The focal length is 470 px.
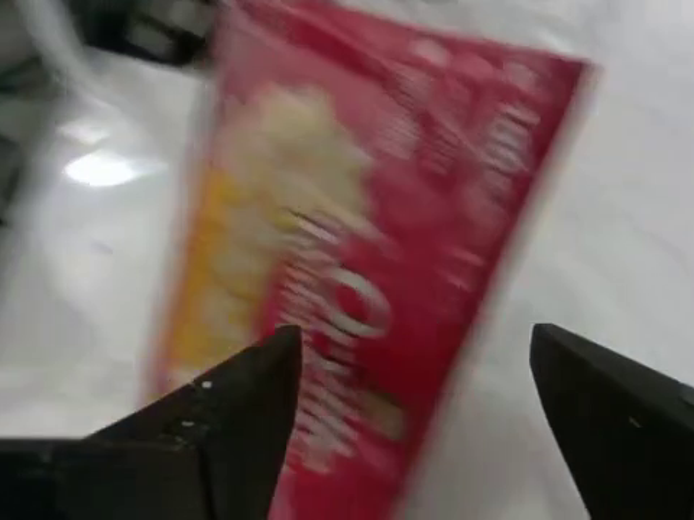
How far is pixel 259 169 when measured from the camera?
0.121m

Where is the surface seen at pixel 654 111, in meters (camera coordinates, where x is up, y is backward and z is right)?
(0.068, -0.208, 0.142)

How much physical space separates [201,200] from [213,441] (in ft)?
0.276

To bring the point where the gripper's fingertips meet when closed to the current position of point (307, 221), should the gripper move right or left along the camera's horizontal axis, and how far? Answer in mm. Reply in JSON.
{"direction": "left", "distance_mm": 25}

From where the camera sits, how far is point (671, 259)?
0.161 metres

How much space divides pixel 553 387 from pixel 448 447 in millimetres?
65

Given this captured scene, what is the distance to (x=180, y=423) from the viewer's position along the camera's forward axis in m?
0.062

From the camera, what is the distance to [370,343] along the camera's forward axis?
0.112m

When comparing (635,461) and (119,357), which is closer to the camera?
(635,461)

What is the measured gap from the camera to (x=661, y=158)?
19.0 centimetres

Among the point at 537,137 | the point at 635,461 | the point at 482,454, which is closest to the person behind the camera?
the point at 635,461

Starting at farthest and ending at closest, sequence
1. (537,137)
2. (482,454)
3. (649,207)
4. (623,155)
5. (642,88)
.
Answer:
1. (642,88)
2. (623,155)
3. (649,207)
4. (482,454)
5. (537,137)

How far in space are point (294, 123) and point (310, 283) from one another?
4.0 centimetres

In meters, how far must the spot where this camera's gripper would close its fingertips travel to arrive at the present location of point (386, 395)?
0.015

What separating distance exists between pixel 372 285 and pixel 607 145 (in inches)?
6.19

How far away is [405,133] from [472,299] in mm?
40

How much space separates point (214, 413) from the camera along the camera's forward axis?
0.065 m

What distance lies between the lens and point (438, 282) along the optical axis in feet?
0.341

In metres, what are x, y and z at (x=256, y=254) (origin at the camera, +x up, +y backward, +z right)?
(0.001, -0.124, -0.023)

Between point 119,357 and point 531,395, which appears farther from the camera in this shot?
point 119,357

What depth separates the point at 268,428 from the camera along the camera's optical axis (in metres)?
0.082

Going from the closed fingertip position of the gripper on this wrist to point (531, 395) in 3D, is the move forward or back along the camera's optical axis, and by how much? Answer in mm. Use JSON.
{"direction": "forward", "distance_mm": 40}

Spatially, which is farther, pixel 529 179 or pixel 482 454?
pixel 482 454

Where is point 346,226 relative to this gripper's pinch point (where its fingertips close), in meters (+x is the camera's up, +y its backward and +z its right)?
(0.027, -0.003, -0.016)

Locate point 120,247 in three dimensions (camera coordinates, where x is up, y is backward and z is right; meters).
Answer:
(0.007, -0.278, -0.132)

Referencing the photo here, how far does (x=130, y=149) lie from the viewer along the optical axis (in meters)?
0.357
